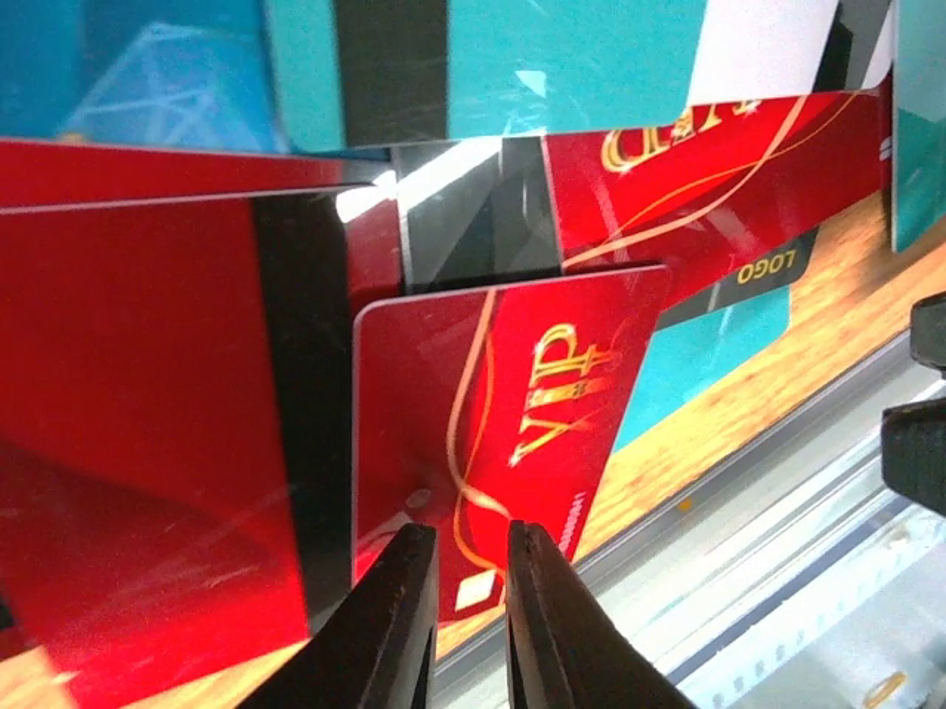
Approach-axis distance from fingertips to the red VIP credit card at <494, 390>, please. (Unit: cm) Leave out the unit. 0.9
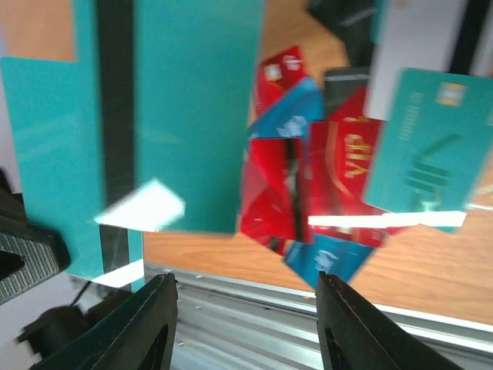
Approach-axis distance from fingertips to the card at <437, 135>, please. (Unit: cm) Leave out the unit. 9.1
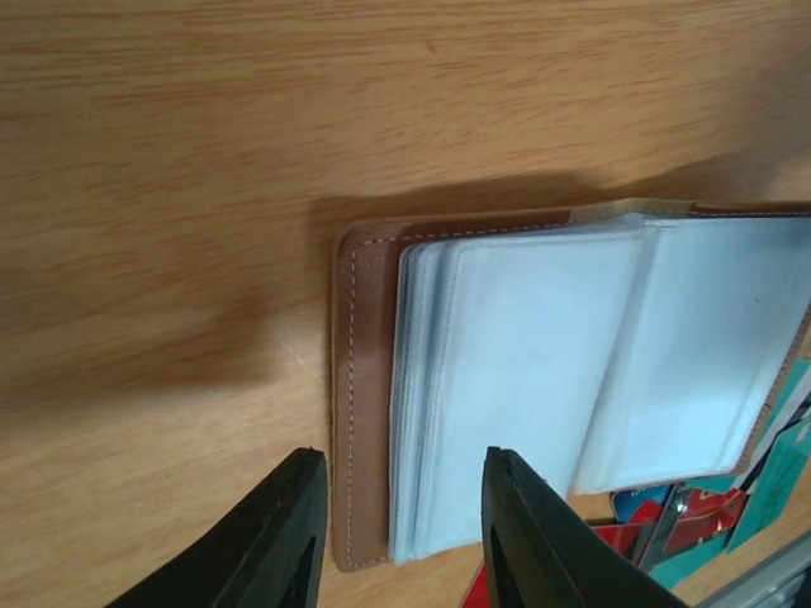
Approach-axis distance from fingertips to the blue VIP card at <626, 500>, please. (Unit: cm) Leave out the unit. 7.4
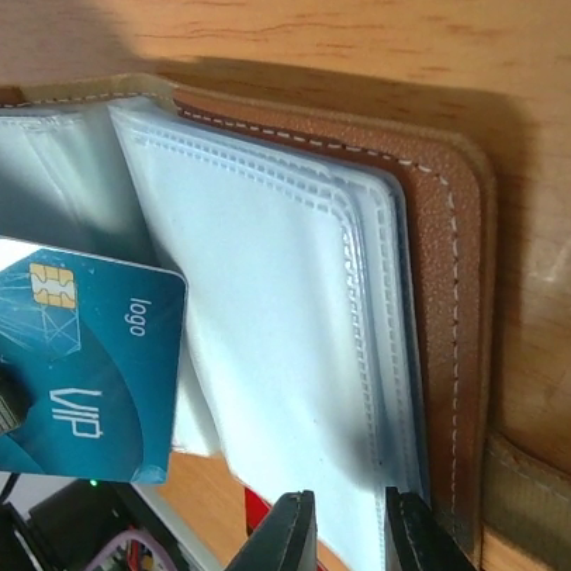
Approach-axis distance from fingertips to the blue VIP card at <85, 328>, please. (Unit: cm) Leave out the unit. 3.8
